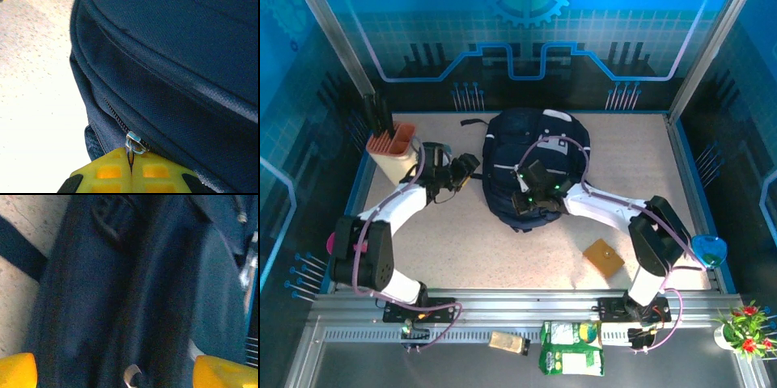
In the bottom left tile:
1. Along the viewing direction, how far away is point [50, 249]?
From the viewpoint of this photo, point [50, 249] is 8.1 in away.
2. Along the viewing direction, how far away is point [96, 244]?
From the viewpoint of this photo, point [96, 244] is 6.5 in away.
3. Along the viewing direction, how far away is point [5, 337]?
From the viewpoint of this photo, point [5, 337] is 7.3 in away.
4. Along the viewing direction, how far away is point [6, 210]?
From the viewpoint of this photo, point [6, 210] is 6.8 in away.
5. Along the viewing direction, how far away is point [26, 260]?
From the viewpoint of this photo, point [26, 260] is 7.5 in away.
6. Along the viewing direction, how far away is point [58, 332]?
From the viewpoint of this photo, point [58, 332] is 5.8 in away.
